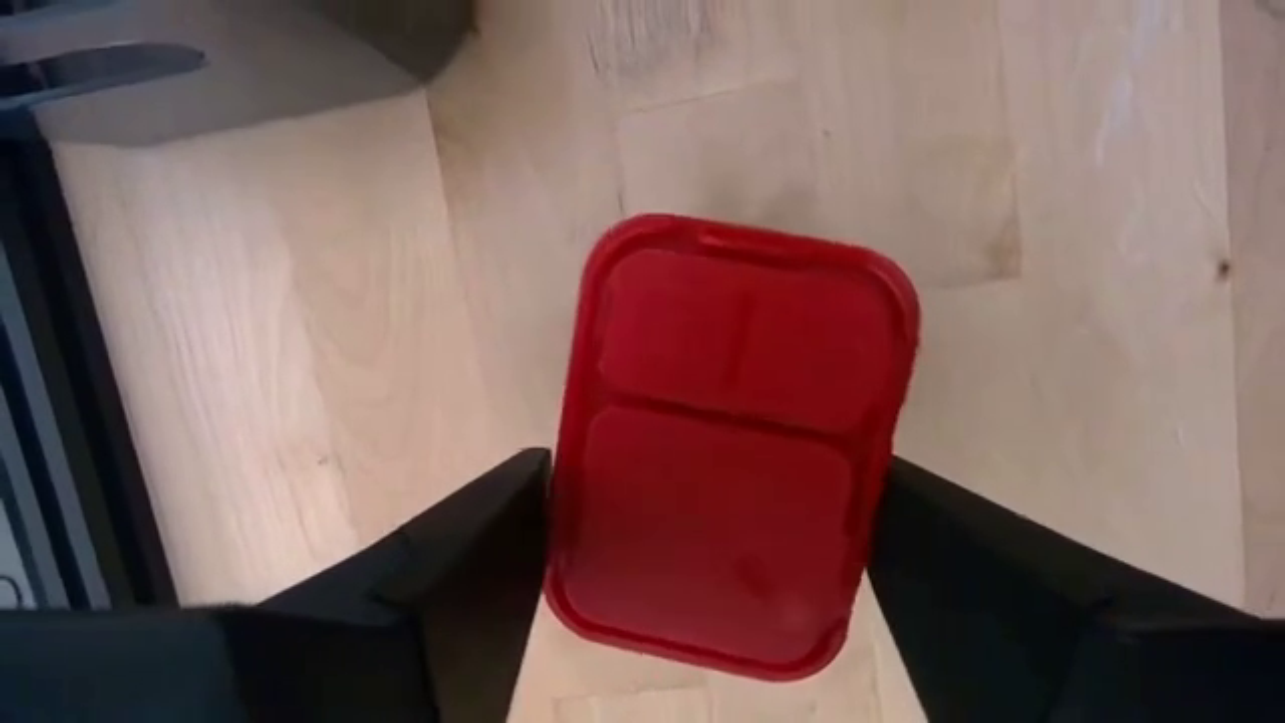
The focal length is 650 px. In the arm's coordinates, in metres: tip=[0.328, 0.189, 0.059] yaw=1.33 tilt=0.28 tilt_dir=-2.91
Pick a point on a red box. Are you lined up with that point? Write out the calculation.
Red box: at (727, 442)
Spot straight below the gripper: (707, 481)
Error right in the image: about 0.004 m
Error up in the image: about 0.010 m
Image right, in the arm's axes = (cos(yaw), sin(yaw)) = (cos(1.33), sin(1.33)) = (0.238, 0.971)
Image up, in the arm's axes = (-sin(yaw), cos(yaw)) = (-0.971, 0.238)
Move = error right * image right + error up * image up = 0.004 * (0.238, 0.971) + 0.010 * (-0.971, 0.238) = (-0.009, 0.006) m
Target = tip + move = (0.328, 0.189) + (-0.009, 0.006) = (0.319, 0.195) m
Length of the move = sqrt((-0.009)^2 + 0.006^2) = 0.011 m
Lined up (within 0.02 m)? 0.011 < 0.02, so yes
